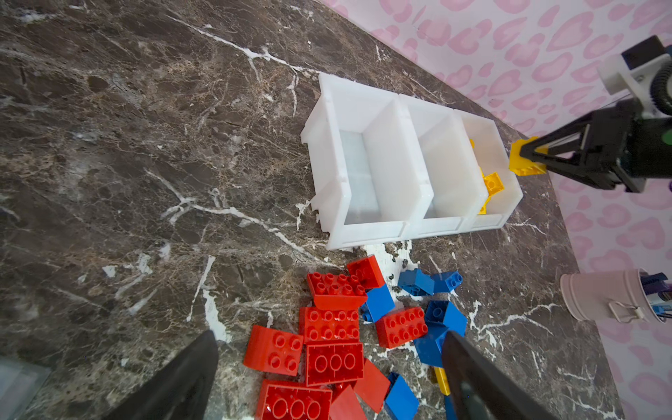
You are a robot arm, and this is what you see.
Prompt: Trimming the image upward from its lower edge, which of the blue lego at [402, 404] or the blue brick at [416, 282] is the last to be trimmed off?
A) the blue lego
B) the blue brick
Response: B

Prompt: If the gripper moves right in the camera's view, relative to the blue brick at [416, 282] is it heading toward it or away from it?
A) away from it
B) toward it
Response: B

